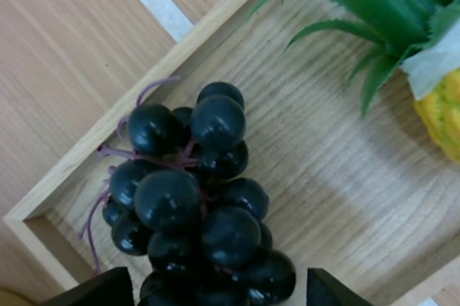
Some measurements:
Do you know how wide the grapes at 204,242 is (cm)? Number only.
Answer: 2.1
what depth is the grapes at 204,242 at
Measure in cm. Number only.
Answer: 10.4
